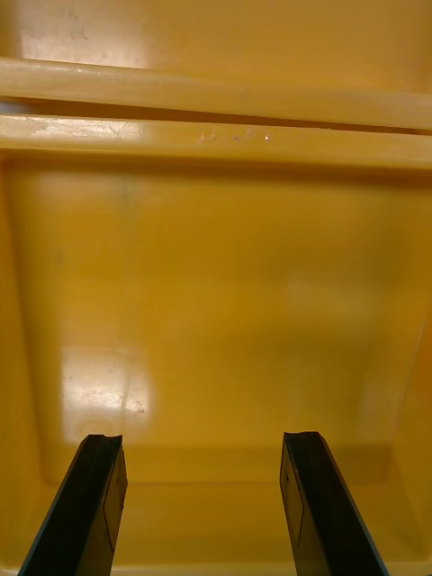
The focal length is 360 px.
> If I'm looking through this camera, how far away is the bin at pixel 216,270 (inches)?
9.8 in.
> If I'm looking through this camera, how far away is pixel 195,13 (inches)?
7.9 in.
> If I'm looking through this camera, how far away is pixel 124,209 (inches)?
9.1 in.
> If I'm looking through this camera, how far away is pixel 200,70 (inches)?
8.2 in.
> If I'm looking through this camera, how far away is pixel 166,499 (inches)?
11.5 in.
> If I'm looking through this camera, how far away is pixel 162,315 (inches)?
10.1 in.
